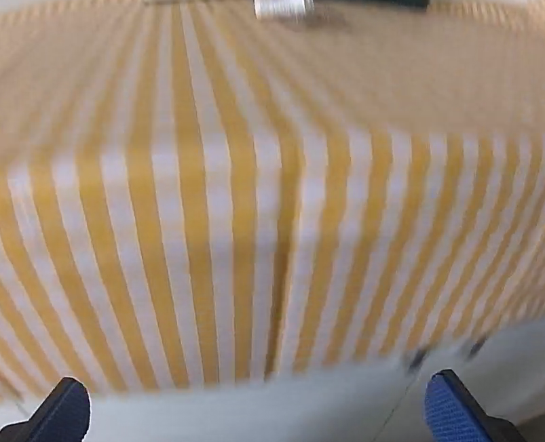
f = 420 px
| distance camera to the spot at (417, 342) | 27.3 cm |
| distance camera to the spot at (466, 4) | 70.5 cm |
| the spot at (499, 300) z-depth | 26.5 cm |
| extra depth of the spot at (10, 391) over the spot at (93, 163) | 7.6 cm |
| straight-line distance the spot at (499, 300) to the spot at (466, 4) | 70.7 cm |
